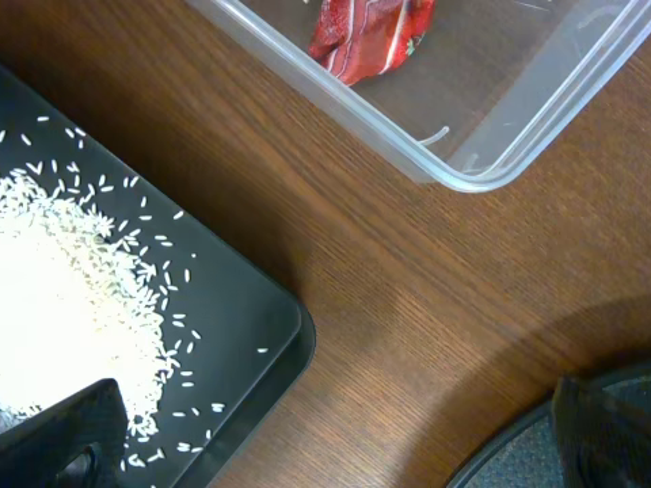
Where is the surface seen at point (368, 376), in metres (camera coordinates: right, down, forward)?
(0.025, 0.075, 0.250)

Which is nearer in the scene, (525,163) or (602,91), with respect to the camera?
(525,163)

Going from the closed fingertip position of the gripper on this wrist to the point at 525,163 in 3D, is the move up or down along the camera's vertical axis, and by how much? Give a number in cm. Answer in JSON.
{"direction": "up", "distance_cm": 6.2}

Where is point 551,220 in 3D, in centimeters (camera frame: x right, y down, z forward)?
(12.8, -1.3, 24.4)

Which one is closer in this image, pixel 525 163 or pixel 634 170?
pixel 525 163

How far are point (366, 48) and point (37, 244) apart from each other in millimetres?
205

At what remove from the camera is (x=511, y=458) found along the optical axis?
0.806 ft

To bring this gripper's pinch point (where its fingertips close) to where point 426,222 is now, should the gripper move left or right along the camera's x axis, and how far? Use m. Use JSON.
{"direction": "right", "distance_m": 0.054}

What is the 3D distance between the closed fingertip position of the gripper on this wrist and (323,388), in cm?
16.3

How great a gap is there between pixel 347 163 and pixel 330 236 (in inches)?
1.65

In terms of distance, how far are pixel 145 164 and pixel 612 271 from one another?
272 millimetres

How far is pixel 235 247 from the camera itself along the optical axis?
9.79 inches

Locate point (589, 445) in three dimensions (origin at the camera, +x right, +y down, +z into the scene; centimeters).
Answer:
(5.0, 3.8, 8.0)

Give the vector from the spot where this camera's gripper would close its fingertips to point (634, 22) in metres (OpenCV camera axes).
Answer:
(0.102, -0.109, 0.048)

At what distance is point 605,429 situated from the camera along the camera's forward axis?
75 mm

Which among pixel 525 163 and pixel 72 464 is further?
pixel 525 163

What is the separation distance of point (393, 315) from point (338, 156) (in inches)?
3.72

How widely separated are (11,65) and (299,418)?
25.5 cm

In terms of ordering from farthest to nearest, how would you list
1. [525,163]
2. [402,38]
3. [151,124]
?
[151,124], [402,38], [525,163]

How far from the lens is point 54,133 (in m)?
0.242

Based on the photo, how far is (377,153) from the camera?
0.245 meters

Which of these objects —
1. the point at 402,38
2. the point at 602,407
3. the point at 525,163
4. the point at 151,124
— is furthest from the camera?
the point at 151,124

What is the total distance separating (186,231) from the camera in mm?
243

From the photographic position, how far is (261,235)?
0.815ft

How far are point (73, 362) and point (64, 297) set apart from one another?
0.037m

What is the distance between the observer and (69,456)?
0.257 ft

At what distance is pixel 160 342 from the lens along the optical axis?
0.807 ft
